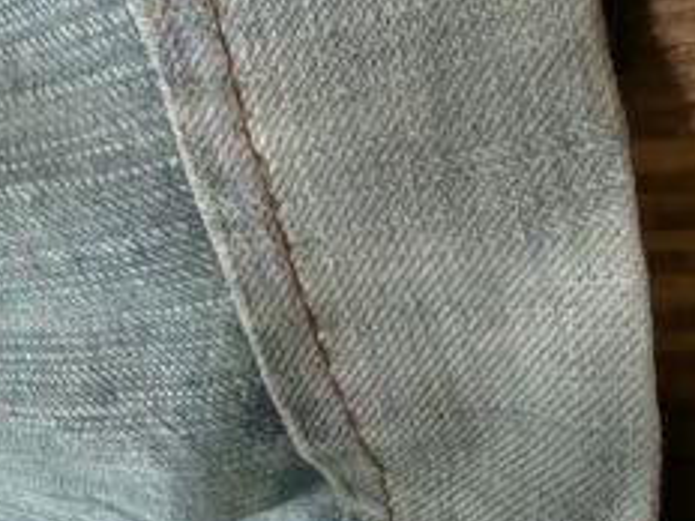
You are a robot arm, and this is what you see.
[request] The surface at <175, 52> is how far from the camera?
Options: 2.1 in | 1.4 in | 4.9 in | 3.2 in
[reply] 3.2 in
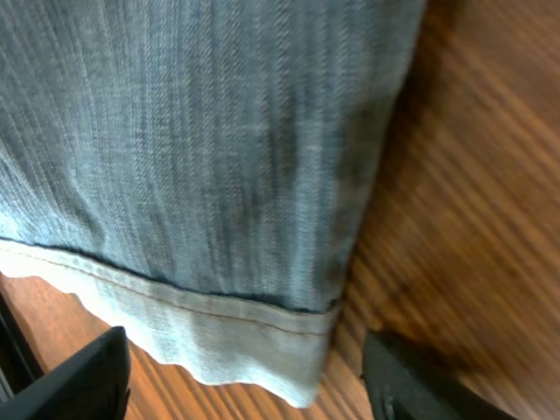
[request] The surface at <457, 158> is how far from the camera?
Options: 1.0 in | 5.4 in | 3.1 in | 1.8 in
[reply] 3.1 in
